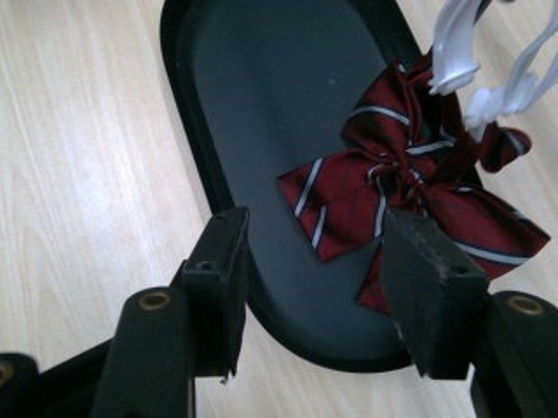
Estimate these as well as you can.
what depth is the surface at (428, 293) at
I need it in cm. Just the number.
7.4
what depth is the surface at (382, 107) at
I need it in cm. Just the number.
22.0
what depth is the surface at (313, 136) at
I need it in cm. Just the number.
25.7
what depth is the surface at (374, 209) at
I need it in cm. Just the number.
24.3
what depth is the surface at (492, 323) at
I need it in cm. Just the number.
6.5
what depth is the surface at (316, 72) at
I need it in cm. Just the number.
26.6
